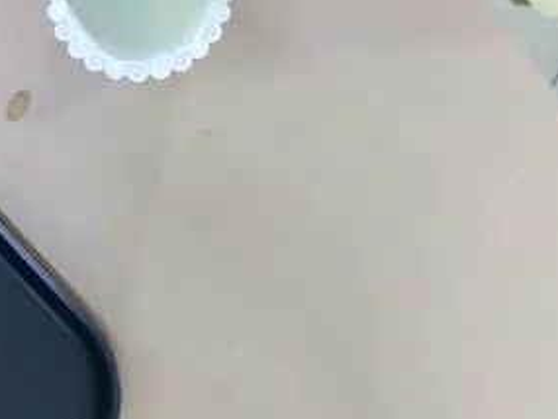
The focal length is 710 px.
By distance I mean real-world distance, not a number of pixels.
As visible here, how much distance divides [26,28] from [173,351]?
18.7 cm

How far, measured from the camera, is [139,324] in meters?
0.360

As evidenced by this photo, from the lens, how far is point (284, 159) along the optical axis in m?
0.373

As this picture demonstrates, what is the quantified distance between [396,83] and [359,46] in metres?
0.029

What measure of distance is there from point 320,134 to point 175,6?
15.0 cm

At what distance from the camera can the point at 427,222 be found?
1.275ft

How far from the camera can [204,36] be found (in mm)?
361

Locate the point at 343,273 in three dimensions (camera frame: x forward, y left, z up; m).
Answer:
(0.380, -0.035, -0.034)

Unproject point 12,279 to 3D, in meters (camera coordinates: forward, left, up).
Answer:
(0.345, 0.136, -0.034)

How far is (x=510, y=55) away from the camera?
397 millimetres

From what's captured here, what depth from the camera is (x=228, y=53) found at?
367 millimetres

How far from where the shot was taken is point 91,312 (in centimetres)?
35.5

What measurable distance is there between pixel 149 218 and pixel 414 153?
0.483 feet

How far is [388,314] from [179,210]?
0.418ft

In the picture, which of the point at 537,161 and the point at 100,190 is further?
the point at 537,161

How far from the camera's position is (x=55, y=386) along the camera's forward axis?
1.147 feet

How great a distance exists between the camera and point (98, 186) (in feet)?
1.167

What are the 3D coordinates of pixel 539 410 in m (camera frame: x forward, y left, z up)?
(0.405, -0.161, -0.121)

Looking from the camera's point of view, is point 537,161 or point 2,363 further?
point 537,161

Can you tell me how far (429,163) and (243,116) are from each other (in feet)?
0.348

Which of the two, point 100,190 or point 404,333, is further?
point 404,333
